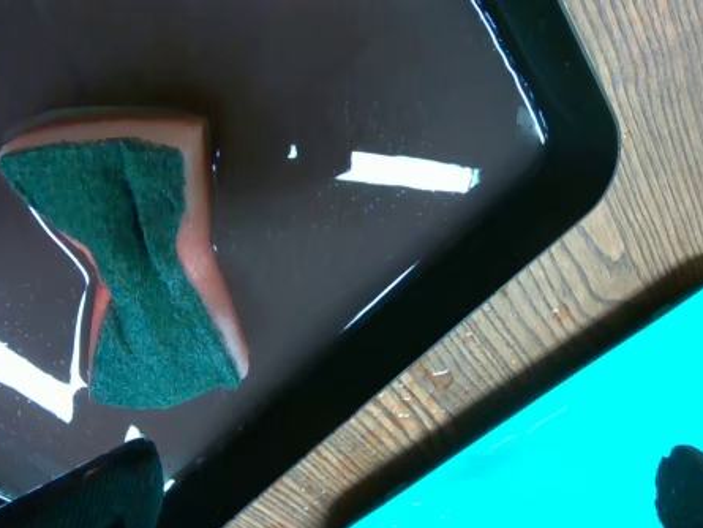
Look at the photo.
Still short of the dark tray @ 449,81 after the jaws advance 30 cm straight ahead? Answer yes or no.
no
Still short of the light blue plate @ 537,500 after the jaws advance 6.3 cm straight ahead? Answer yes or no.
yes
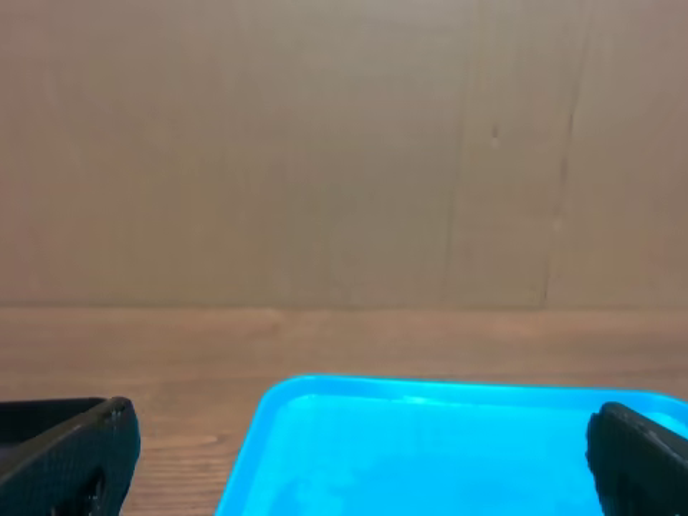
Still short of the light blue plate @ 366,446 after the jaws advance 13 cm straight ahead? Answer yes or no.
yes
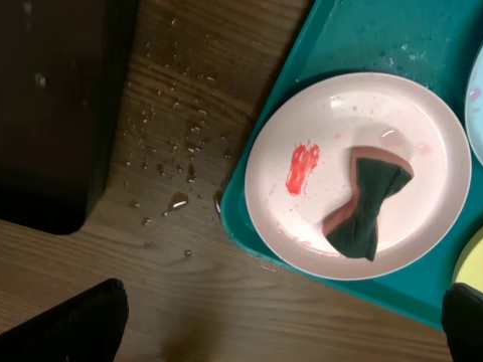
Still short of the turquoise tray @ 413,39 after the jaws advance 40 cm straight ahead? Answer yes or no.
no
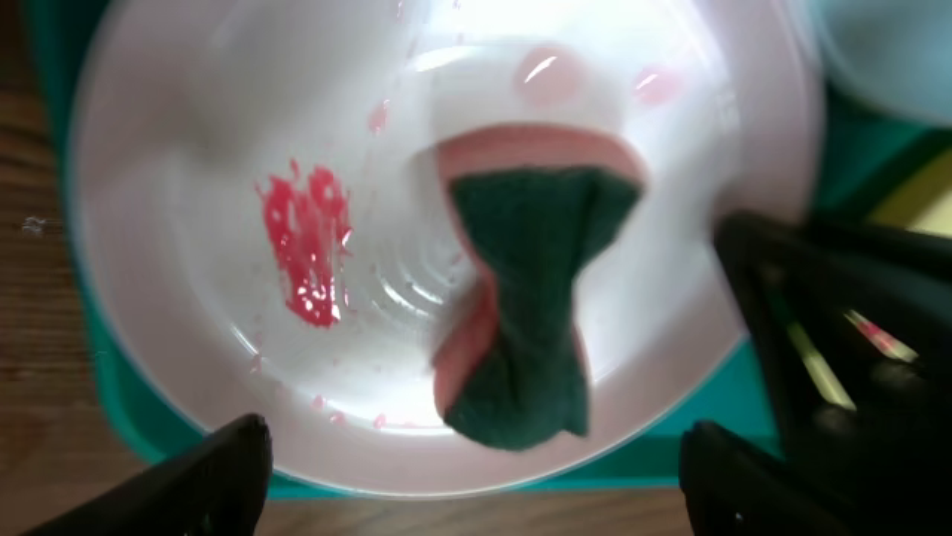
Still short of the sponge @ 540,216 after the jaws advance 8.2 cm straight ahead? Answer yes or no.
no
